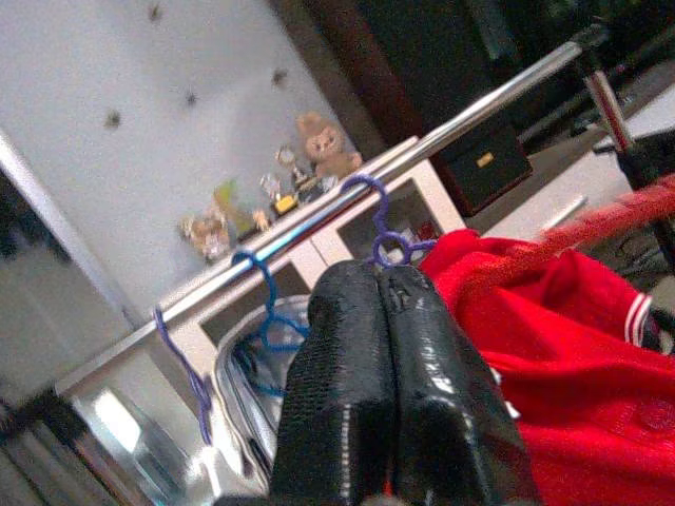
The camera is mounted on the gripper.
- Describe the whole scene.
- A tilted view of a room shows a shiny metal rail with blue and purple hangers on it, and bright red clothing on the right. A black gripper reaches up from the bottom of the picture. Behind the rail is a white cabinet with plush toys and small trophies on top, against a pale wall.
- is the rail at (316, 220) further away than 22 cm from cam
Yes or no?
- yes
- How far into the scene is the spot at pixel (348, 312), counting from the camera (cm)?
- The camera is separated from the spot at pixel (348, 312) by 6.9 cm.
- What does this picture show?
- It shows a black gripper in front of a metal clothes rail with hangers and red clothing, with a white cabinet topped with toys and trophies behind it.
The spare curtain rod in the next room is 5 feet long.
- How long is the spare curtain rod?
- 5 feet
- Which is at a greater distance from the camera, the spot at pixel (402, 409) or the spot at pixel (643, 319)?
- Of the spot at pixel (402, 409) and the spot at pixel (643, 319), the more remote from the camera is the spot at pixel (643, 319).
